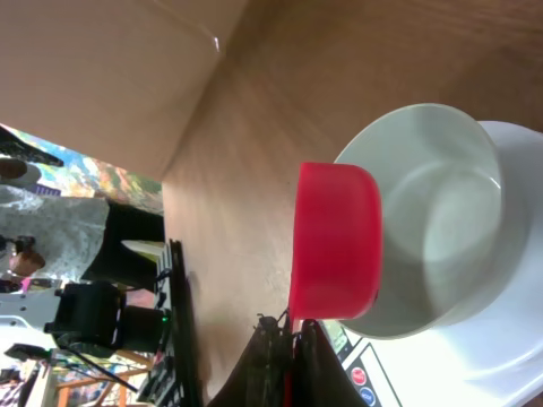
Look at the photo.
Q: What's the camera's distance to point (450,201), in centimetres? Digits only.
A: 20.1
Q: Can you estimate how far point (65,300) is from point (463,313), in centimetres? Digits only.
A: 49.1
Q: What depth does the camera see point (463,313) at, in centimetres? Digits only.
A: 15.7
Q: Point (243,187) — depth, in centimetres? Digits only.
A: 55.2
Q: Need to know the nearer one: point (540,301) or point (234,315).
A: point (540,301)
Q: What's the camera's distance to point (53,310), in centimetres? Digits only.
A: 47.9
